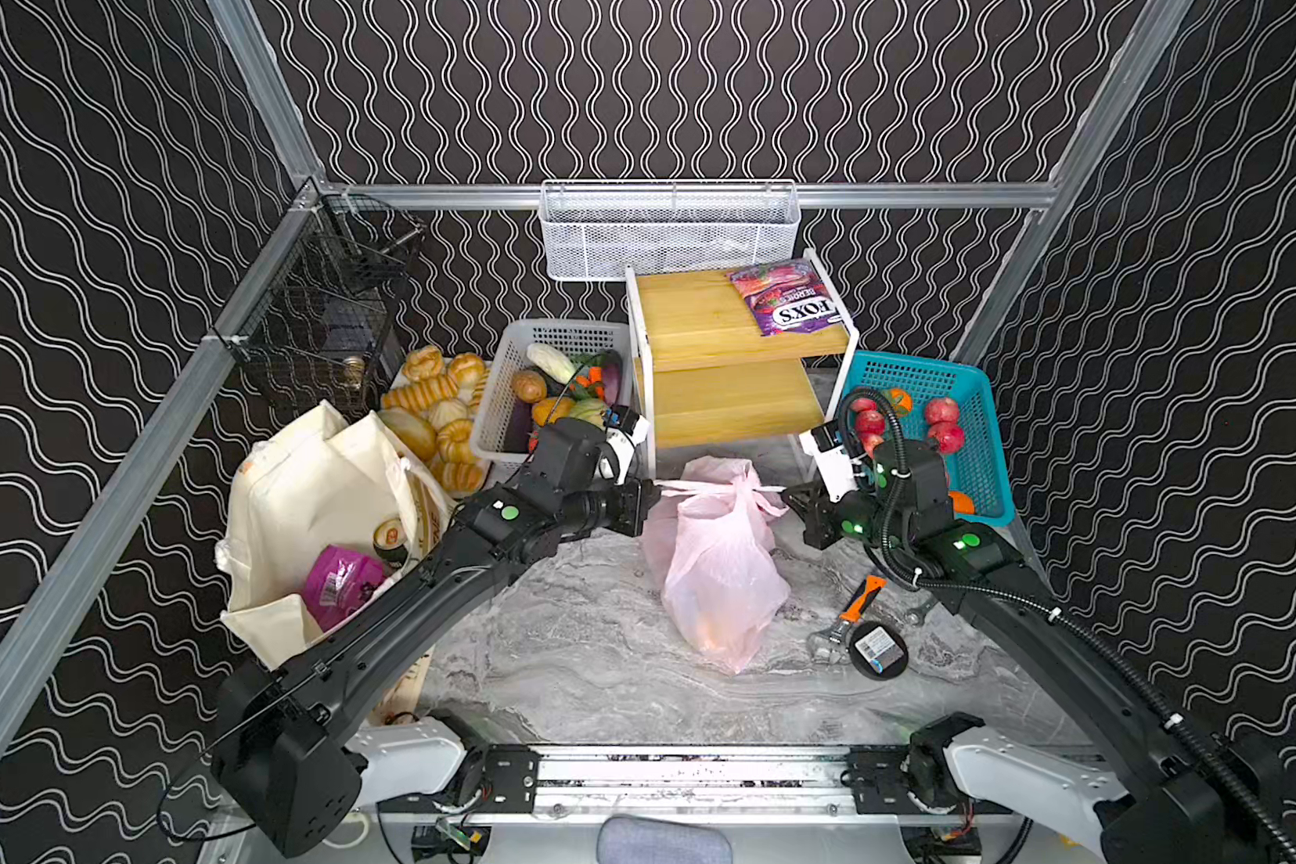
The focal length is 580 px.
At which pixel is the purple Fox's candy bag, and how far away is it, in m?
(785, 298), 0.818 m
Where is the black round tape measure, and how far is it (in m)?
(879, 653), 0.846 m
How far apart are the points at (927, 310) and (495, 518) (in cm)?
97.3
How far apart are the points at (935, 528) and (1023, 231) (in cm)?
70.8
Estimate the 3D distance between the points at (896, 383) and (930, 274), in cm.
21.1
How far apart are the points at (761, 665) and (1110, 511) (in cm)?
54.8
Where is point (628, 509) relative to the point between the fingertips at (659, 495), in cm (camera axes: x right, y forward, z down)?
-3.8, -9.8, 0.6
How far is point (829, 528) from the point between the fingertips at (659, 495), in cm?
21.6
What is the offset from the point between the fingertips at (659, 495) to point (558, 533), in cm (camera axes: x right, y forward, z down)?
-10.3, -19.2, 1.6
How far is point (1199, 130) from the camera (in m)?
0.71
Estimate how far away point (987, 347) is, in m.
1.17
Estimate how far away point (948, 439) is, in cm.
105.7
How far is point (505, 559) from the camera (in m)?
0.52
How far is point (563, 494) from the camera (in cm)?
57.1
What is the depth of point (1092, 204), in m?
0.90
